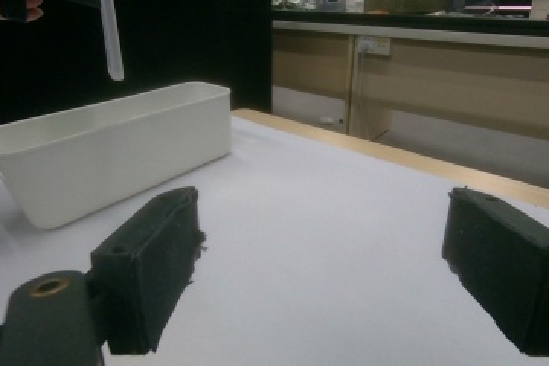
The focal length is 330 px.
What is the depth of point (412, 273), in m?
0.285
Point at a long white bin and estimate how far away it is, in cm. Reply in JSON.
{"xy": [75, 157], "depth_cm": 32.8}
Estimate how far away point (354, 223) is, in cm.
34.7
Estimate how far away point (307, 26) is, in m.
1.655
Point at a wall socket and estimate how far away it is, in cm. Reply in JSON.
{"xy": [372, 44], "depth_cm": 168.5}
